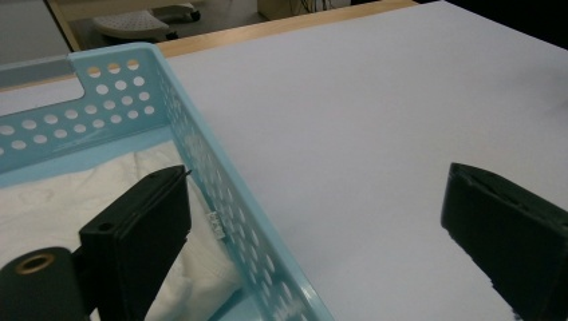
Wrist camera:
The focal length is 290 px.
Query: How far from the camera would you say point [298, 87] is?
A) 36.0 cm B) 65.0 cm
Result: A
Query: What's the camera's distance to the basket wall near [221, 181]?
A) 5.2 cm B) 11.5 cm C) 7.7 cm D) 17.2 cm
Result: D
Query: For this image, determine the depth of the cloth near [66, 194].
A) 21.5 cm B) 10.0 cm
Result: A
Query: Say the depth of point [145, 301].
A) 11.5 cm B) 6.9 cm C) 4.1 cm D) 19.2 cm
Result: B
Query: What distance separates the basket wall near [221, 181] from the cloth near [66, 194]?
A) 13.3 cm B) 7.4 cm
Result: A
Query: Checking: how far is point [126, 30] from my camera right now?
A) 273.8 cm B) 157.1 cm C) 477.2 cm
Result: B
